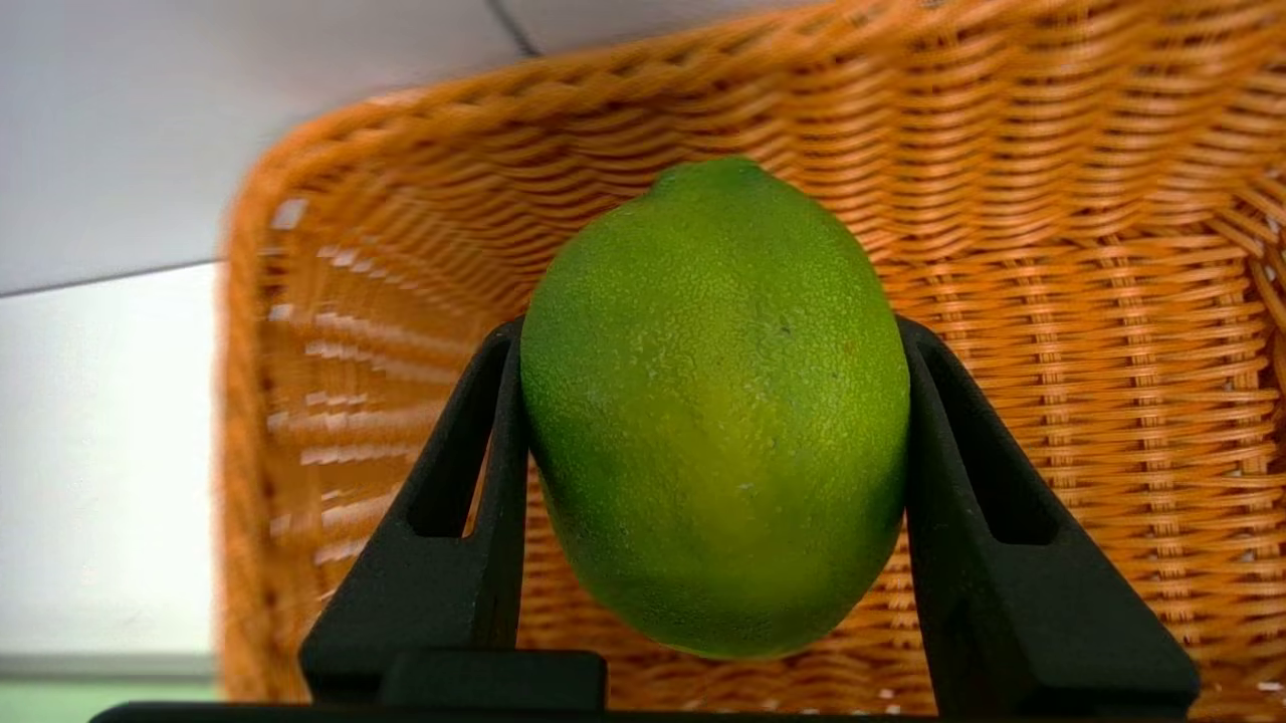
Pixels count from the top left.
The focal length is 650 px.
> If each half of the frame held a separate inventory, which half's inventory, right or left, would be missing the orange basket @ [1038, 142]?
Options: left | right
left
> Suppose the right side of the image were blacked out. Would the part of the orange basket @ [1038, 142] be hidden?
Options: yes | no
yes
